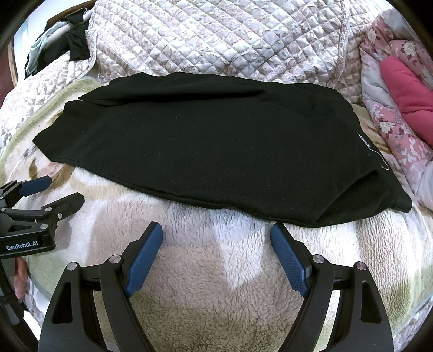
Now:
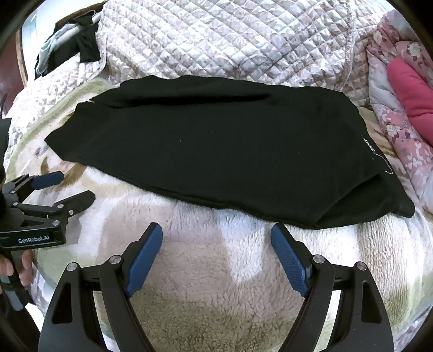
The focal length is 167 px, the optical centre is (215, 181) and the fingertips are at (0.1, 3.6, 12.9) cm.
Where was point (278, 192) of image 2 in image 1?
[276, 190]
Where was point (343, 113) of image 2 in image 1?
[337, 110]
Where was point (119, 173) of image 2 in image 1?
[109, 174]
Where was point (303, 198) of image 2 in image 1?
[302, 196]
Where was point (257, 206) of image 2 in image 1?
[257, 206]
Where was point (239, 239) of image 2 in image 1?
[239, 241]
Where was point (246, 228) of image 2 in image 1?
[245, 228]
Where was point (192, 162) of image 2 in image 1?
[185, 160]
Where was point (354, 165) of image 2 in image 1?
[351, 161]
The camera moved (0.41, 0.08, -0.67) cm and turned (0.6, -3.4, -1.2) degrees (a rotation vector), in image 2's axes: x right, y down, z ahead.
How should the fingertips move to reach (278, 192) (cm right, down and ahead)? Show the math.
Match in image 1: (276, 190)
Lens distortion: small
Corrected for the turn = (276, 190) rotated by (-0.6, 3.4, 1.2) degrees = (287, 193)
Shift in x = 287 - 278 = 9 px, too small to triangulate
Depth ≈ 12.6 cm
Right of the camera ≈ 5.1 cm
Down from the camera ≈ 0.9 cm
From the fingertips = (right, down, depth) - fingertips = (5.1, 0.9, 12.6) - (0.1, 3.6, 12.9) = (5.0, -2.7, -0.3) cm
Between the fingers? no
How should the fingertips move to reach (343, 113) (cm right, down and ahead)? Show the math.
Match in image 1: (337, 110)
Lens distortion: too large to triangulate
Depth ≈ 19.9 cm
Right of the camera ≈ 21.4 cm
Down from the camera ≈ -11.3 cm
From the fingertips = (right, down, depth) - fingertips = (21.4, -11.3, 19.9) - (0.1, 3.6, 12.9) = (21.3, -14.9, 7.0) cm
Between the fingers? no
